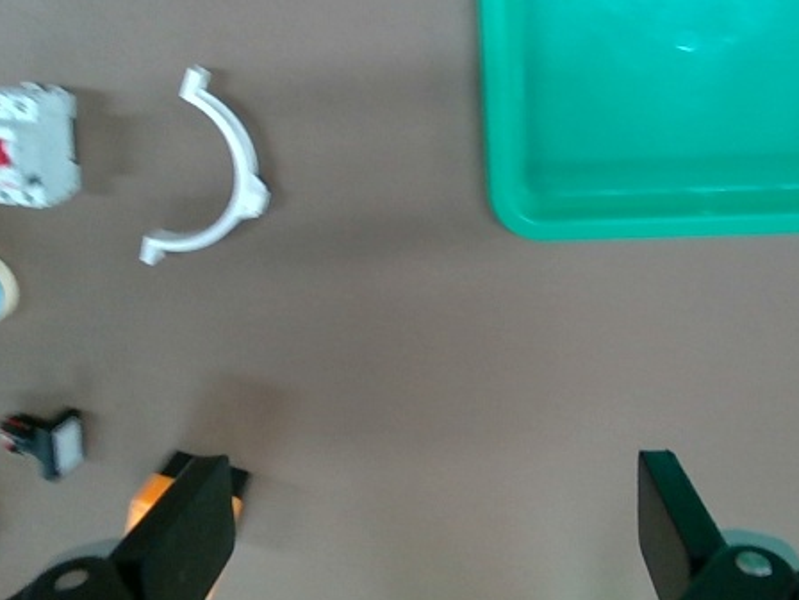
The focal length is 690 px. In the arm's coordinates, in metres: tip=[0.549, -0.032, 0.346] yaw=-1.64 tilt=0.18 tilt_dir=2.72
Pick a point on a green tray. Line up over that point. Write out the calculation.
Green tray: at (748, 9)
Spot straight below the gripper: (490, 164)
Error right in the picture ≈ 0.171 m
Error up in the picture ≈ 0.101 m
Picture right, in the arm's axes = (cos(yaw), sin(yaw)) = (cos(-1.64), sin(-1.64)) = (-0.069, -0.998)
Picture up, in the arm's axes = (-sin(yaw), cos(yaw)) = (0.998, -0.069)
Move = error right · picture right + error up · picture up = 0.171 · (-0.069, -0.998) + 0.101 · (0.998, -0.069) = (0.089, -0.178) m
Goal = tip + move = (0.549, -0.032) + (0.089, -0.178) = (0.638, -0.210) m
Distance to move = √(0.089² + (-0.178)²) = 0.199 m
Already lined up (within 0.02 m)? 0.199 ≥ 0.02, so no
